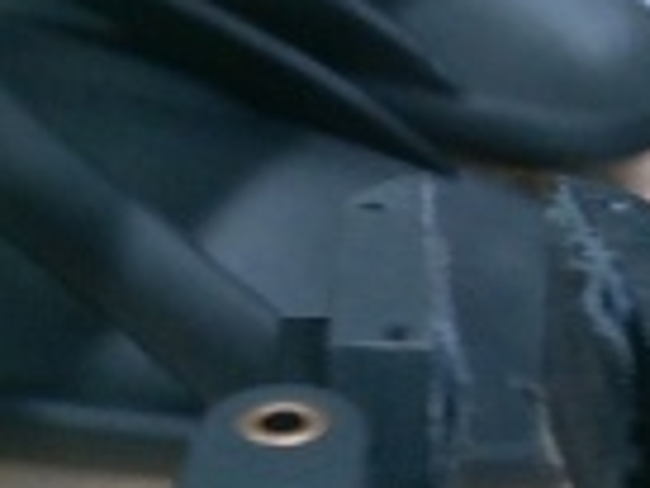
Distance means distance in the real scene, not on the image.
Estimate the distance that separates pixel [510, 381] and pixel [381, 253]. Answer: 17.1 cm
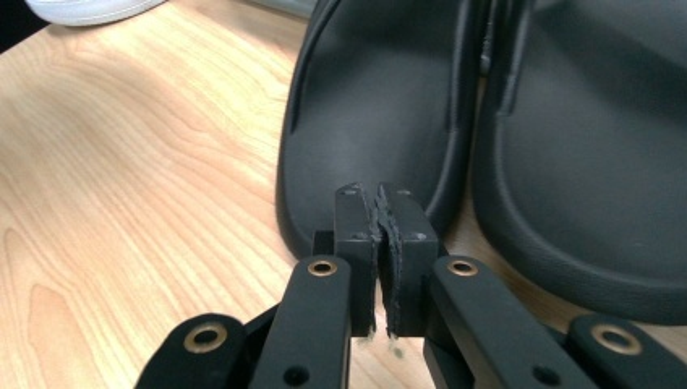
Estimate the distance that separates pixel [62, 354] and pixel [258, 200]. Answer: 12.0 cm
